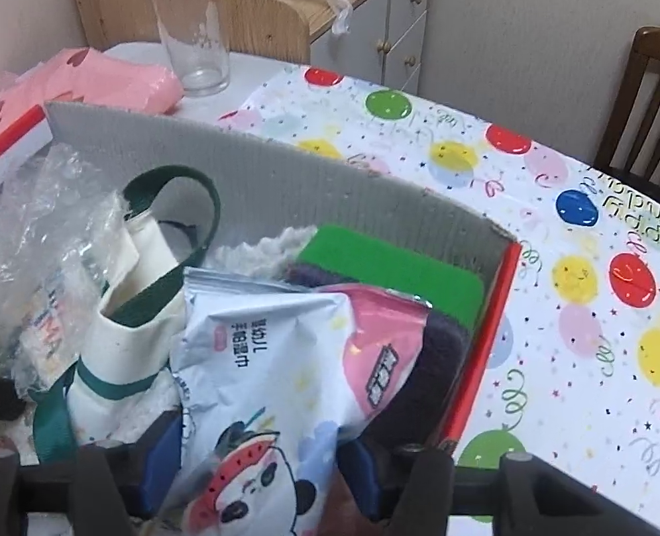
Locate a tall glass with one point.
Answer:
(194, 31)

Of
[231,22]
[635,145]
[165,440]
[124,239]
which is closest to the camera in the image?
[165,440]

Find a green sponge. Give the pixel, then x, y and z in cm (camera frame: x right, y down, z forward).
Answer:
[386, 269], at (1.9, 0.1, 16.9)

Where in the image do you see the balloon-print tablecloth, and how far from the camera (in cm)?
(605,322), 29.1 cm

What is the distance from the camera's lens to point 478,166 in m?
0.380

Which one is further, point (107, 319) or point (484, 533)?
point (484, 533)

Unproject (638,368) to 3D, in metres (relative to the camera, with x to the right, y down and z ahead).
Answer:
(0.202, 0.059, 0.270)

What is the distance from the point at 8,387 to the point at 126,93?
0.298 metres

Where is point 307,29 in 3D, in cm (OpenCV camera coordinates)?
(-1.6, -24.1, 45.8)

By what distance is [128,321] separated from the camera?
0.151 meters

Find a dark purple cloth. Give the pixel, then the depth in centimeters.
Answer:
[433,362], 15.0 centimeters

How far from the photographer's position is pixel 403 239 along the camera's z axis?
0.218 meters

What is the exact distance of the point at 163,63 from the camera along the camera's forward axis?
48.1 cm

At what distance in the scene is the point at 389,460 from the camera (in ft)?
0.343

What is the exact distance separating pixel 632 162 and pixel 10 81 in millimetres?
1124

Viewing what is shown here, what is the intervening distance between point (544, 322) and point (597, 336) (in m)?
0.040

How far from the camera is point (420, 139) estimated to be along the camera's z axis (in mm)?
396

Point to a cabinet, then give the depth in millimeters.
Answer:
(247, 11), 457 millimeters

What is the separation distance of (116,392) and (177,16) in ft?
1.169

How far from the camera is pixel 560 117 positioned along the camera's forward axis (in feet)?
3.170

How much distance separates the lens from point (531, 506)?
0.253 feet

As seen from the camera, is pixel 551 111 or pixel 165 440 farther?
pixel 551 111
